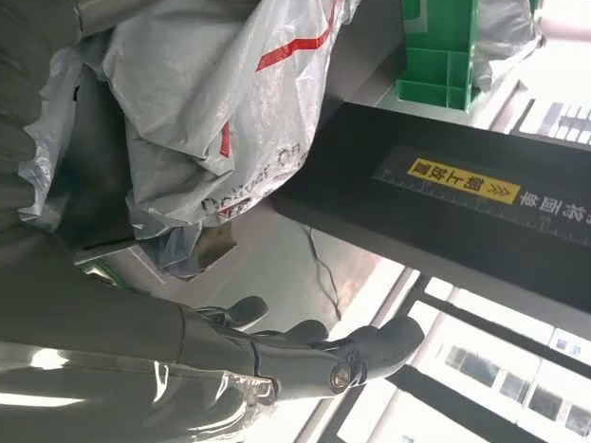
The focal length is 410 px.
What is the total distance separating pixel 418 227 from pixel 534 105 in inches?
149.03

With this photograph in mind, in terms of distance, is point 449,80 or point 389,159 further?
point 449,80

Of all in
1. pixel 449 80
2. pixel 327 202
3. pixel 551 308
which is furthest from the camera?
pixel 449 80

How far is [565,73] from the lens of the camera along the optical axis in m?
3.056

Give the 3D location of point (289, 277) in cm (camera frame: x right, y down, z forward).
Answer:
(-0.7, 7.4, 54.0)

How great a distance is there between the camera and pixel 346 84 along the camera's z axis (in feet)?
1.460

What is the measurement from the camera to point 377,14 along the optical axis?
1.482 feet

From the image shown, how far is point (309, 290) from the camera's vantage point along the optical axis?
591mm

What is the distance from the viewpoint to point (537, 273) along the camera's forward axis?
0.267 m

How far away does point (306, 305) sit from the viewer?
59.9cm

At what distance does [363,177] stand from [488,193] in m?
0.107

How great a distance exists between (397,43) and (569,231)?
33.0cm

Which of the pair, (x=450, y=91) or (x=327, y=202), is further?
(x=450, y=91)

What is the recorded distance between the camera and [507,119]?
3.273 m

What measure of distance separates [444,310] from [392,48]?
2.934m

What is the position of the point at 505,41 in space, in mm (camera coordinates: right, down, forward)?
(278, -239, 528)

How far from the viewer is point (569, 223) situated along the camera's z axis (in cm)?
28.1
